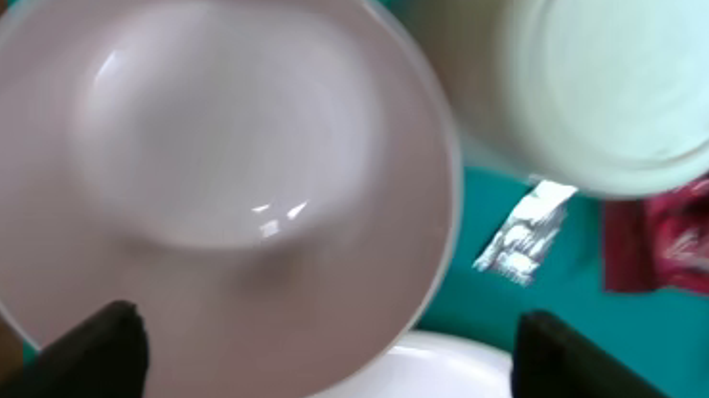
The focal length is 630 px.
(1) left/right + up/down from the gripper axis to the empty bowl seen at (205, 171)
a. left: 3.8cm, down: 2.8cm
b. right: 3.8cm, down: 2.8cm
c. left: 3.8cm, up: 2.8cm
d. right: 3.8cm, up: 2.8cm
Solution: a
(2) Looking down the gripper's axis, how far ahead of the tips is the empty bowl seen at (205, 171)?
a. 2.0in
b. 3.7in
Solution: b
